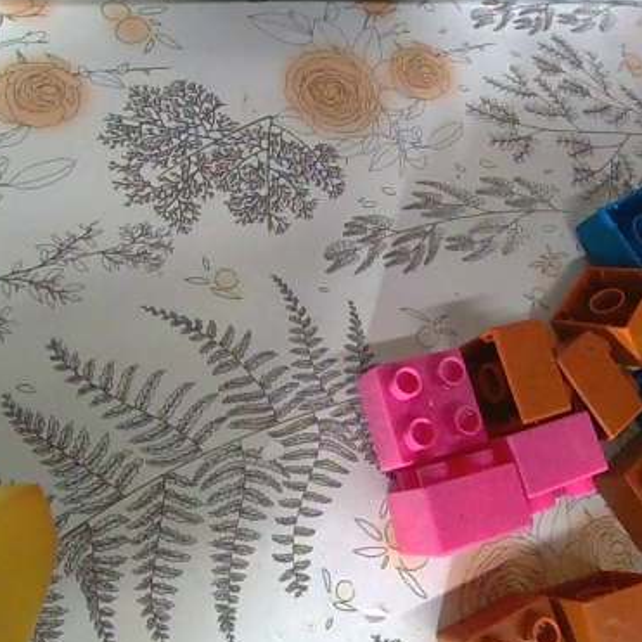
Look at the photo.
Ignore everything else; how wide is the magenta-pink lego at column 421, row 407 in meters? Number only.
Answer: 0.035
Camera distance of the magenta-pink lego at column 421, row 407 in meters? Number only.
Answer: 0.211
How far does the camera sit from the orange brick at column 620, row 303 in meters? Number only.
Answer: 0.240
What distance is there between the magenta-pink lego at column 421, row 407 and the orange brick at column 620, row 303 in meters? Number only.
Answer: 0.085
